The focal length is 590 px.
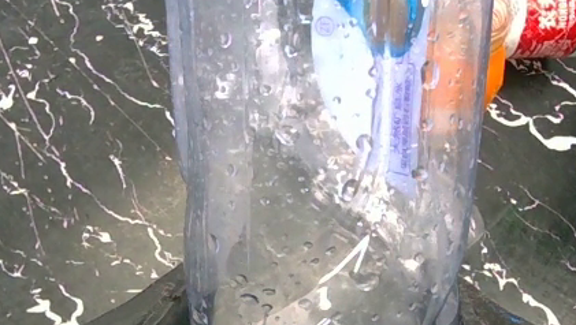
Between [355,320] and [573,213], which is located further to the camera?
[573,213]

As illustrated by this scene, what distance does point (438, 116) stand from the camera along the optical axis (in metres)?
0.100

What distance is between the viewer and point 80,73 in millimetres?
450

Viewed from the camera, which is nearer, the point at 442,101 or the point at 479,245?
the point at 442,101

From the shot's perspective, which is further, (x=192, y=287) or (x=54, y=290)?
(x=54, y=290)

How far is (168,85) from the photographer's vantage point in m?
0.446

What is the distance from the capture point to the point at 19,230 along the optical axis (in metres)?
0.394

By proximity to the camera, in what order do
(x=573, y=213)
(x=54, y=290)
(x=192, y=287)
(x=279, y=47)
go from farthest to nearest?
(x=573, y=213) > (x=54, y=290) > (x=192, y=287) > (x=279, y=47)

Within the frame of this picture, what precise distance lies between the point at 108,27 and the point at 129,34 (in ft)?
0.057

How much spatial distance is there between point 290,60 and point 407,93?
20 mm

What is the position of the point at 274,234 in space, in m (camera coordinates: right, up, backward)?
(-0.002, -0.012, -0.099)

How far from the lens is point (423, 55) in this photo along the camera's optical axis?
9.6 centimetres

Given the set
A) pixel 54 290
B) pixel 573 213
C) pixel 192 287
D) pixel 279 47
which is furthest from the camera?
pixel 573 213

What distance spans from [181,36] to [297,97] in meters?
0.024

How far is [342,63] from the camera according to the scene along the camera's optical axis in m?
0.094

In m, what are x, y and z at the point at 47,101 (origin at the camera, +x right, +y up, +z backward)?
(-0.172, 0.043, -0.438)

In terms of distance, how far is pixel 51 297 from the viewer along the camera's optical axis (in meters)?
0.374

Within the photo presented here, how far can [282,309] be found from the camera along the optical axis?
0.100 m

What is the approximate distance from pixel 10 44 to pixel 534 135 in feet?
1.307

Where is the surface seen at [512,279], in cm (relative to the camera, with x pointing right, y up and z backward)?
(15.0, -7.8, -38.2)

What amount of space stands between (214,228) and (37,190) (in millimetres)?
340

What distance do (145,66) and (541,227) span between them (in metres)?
0.310

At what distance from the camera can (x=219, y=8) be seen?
0.312 feet
